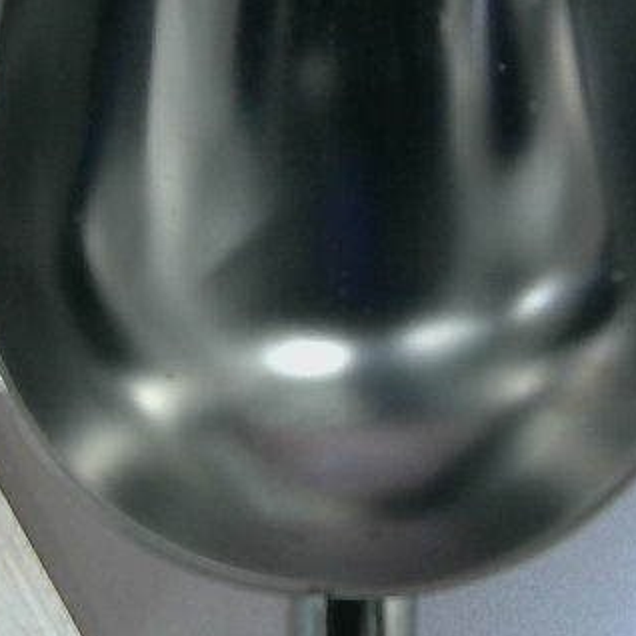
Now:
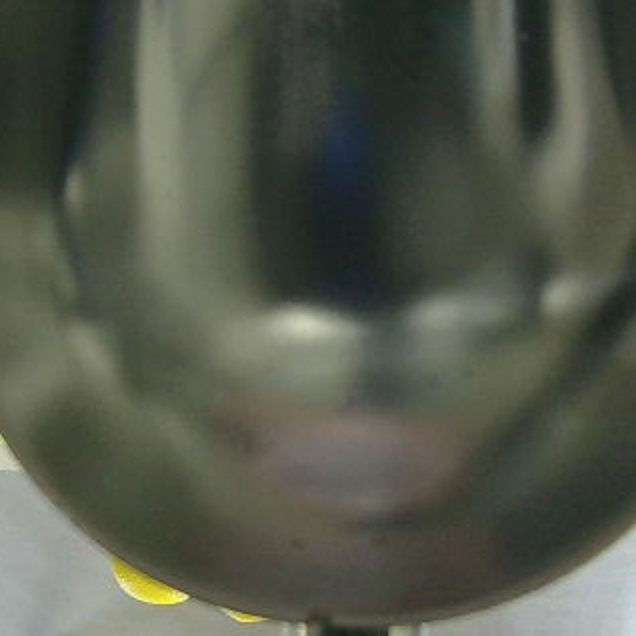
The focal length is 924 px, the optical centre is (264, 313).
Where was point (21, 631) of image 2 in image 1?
out of view
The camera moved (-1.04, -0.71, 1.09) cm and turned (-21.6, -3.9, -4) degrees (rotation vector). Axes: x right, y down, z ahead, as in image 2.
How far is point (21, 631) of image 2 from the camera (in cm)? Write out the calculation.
Same point in image 1: out of view, so can't triangulate
Estimated depth ≈ 107.2 cm
